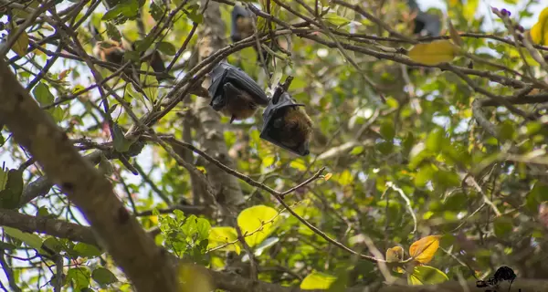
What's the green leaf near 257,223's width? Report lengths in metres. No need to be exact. around 0.1 meters
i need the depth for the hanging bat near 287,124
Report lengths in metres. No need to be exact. around 2.8 meters
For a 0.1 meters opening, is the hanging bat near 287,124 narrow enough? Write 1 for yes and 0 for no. 0
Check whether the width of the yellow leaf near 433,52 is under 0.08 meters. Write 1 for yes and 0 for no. 1
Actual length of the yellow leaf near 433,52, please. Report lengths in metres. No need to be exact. around 0.1 meters
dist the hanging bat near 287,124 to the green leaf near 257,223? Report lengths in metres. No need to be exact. around 0.3 meters
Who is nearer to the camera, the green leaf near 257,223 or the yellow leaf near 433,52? the yellow leaf
